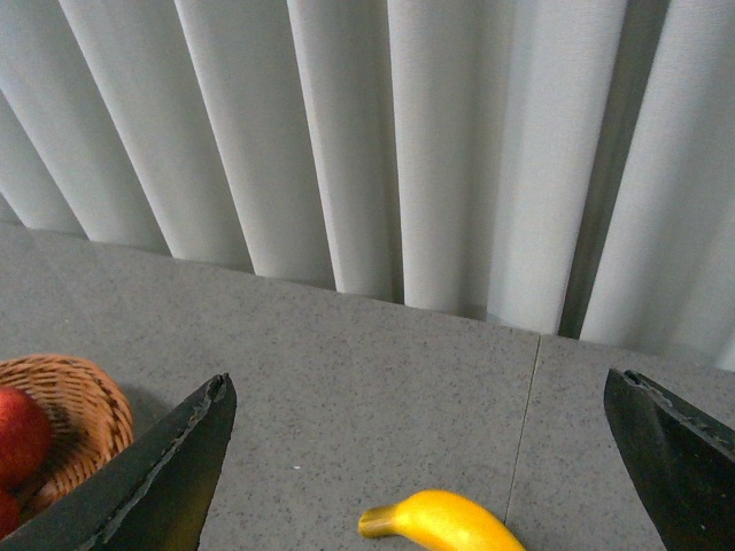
If the wicker basket located at (85, 406) were picked up and set down at the banana, which way would it have moved across the image: left or right? Answer: Right
To get to the wicker basket located at (85, 406), does the banana need to travel up or down in the frame? Answer: Up
